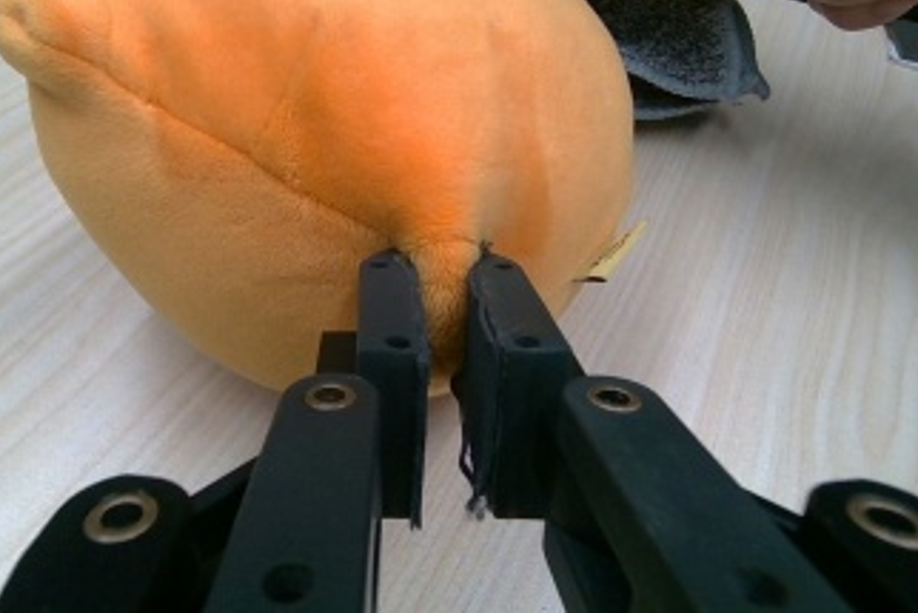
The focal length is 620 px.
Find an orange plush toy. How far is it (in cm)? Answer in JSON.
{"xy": [346, 129], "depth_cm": 10.0}
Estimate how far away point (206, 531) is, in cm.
6.2
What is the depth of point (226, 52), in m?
0.111
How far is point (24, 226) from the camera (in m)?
0.199
